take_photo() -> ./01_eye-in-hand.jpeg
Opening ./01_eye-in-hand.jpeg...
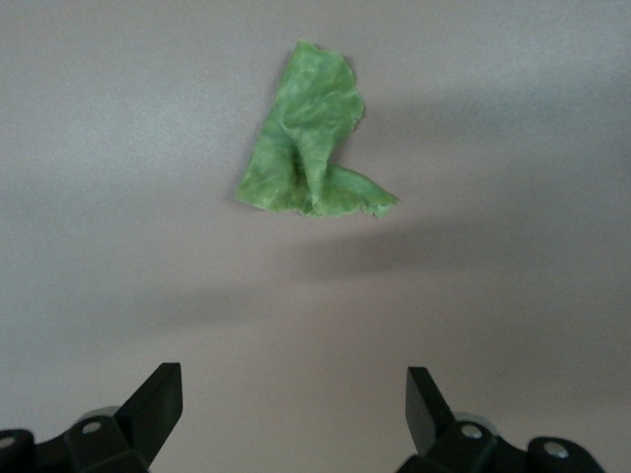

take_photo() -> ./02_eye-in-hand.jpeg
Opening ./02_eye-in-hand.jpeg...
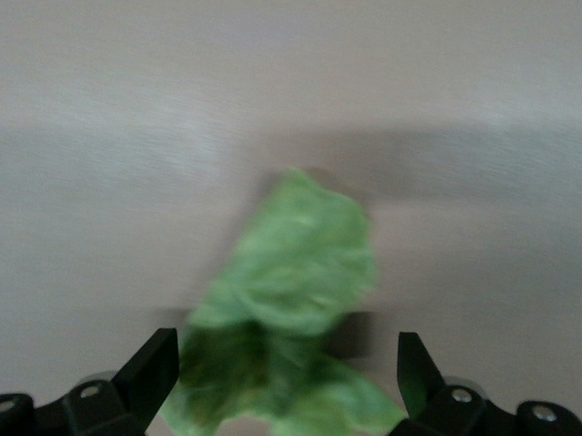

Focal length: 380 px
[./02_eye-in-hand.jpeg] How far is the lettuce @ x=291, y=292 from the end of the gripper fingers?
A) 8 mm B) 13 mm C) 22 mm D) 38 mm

D

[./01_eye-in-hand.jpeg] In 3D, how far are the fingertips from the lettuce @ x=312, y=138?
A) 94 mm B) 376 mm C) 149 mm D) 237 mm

C

